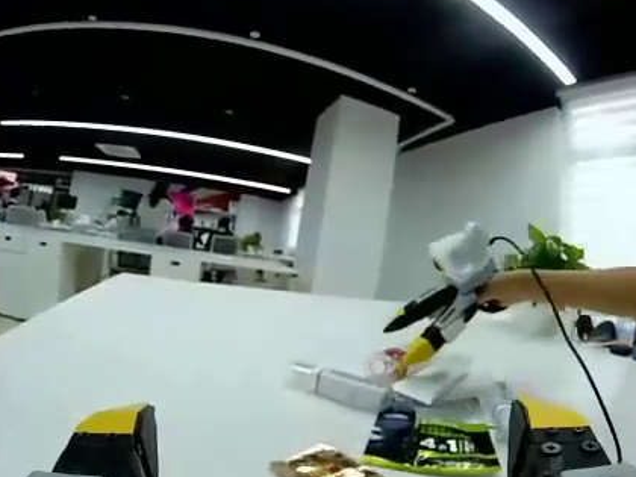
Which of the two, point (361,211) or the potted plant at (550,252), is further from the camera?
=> Point (361,211), by depth.
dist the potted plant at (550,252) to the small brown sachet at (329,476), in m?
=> ~1.072m
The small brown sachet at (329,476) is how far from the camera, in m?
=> The small brown sachet at (329,476) sits about 0.187m away.
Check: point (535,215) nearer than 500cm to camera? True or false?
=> true
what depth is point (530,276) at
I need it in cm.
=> Its depth is about 37.7cm.
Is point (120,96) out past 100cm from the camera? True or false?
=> true
